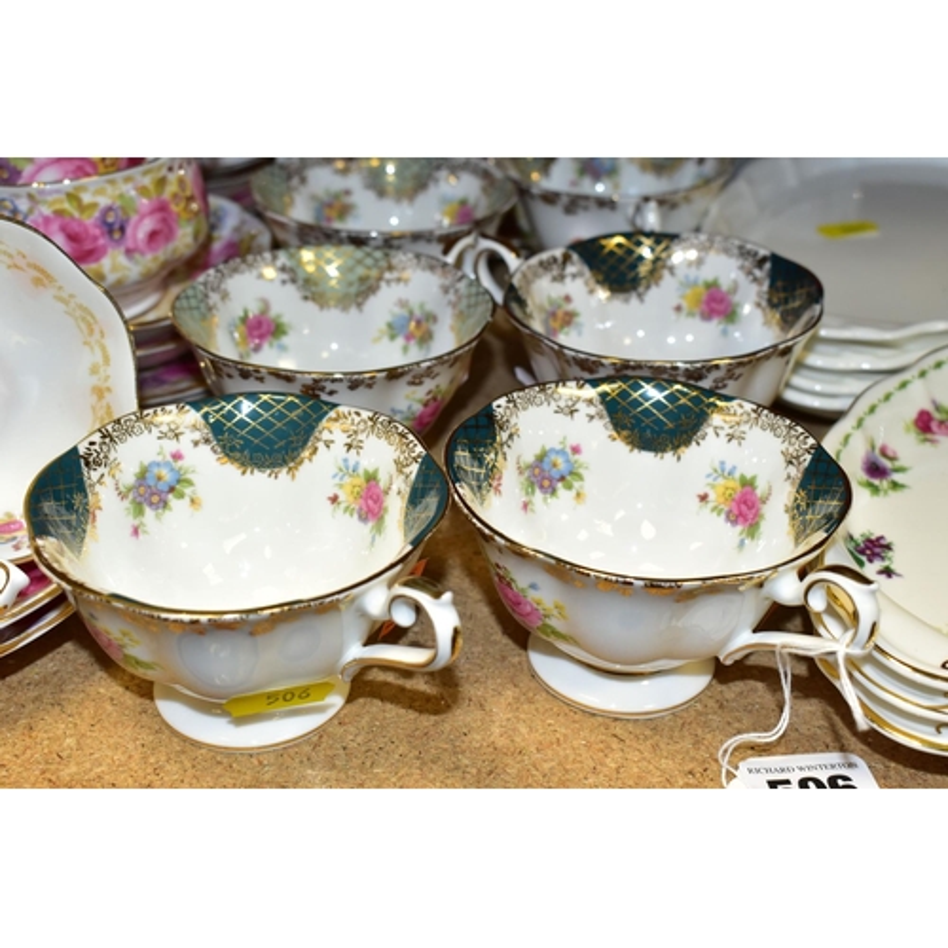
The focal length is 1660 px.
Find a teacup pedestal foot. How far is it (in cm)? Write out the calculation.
Pixel: (243, 727)
Endpoints: (158, 711), (334, 715)
Apparent size = √((334 − 158)² + (715 − 711)²) = 176 px
Physical size ≈ 4.3 cm
Depth = focal length × physical size / apparent size = 1660 × 4.3 / 176 = 40.6 cm
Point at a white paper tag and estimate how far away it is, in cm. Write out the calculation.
Pixel: (804, 774)
Endpoints: (738, 774), (871, 772)
Apparent size = √((871 − 738)² + (774 − 772)²) = 133 px
Physical size ≈ 3.2 cm
Depth = focal length × physical size / apparent size = 1660 × 3.2 / 133 = 39.9 cm
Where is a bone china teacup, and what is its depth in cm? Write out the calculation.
Pixel: (247, 556)
Endpoints: (27, 526), (448, 594)
Apparent size = √((448 − 27)² + (594 − 526)²) = 426 px
Physical size ≈ 10.6 cm
Depth = focal length × physical size / apparent size = 1660 × 10.6 / 426 = 41.3 cm
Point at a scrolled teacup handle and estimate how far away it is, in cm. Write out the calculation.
Pixel: (825, 619)
Endpoints: (719, 656), (876, 598)
Apparent size = √((876 − 719)² + (656 − 598)²) = 167 px
Physical size ≈ 3.8 cm
Depth = focal length × physical size / apparent size = 1660 × 3.8 / 167 = 37.8 cm
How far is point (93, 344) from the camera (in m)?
0.45
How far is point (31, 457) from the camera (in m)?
0.47
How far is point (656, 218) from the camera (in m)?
0.55
